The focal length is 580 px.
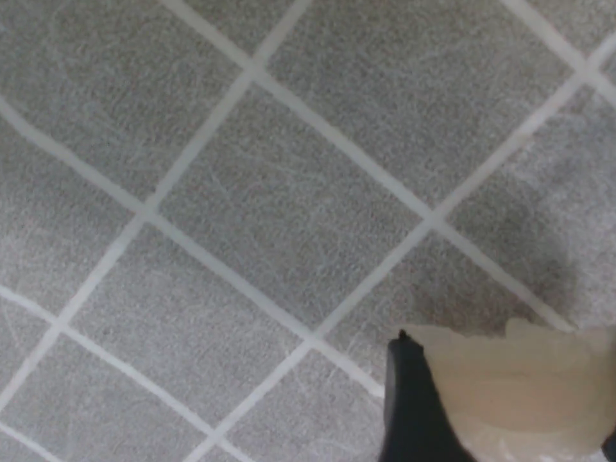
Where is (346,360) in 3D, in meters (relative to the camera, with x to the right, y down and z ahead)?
(0.009, 0.031, 0.140)

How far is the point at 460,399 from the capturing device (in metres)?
0.13

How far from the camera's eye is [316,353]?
0.460 feet

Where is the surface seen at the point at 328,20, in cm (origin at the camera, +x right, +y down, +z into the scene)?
(0.4, -4.0, 11.2)

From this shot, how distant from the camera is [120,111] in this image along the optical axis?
122mm

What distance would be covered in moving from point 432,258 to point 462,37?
0.151 feet

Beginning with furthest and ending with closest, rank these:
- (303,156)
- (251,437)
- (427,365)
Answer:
(251,437) > (303,156) > (427,365)

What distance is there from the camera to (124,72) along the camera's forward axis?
0.388ft

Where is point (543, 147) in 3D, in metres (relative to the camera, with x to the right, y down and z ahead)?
(0.047, -0.017, 0.120)

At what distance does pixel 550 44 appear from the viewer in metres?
0.11

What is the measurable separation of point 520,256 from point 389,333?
0.111 ft

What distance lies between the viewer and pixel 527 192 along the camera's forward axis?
0.12 metres

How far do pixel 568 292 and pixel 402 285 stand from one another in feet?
0.12

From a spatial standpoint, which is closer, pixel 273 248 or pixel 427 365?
pixel 427 365

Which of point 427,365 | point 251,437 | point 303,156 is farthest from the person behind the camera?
point 251,437

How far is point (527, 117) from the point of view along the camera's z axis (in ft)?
0.39

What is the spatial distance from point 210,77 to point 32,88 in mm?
38

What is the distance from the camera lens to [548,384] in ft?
0.39

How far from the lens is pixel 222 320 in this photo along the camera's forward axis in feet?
0.46

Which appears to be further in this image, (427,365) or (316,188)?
(316,188)

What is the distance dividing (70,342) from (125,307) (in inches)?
0.74

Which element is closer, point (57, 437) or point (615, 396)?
point (615, 396)
